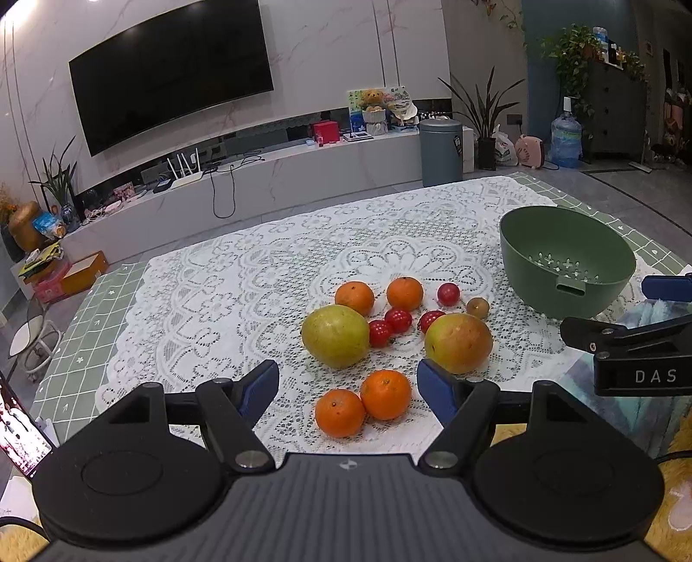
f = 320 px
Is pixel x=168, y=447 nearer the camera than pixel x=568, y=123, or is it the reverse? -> pixel x=168, y=447
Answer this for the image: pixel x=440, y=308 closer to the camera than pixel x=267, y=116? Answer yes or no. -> yes
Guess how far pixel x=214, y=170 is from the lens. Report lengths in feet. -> roughly 5.5 feet
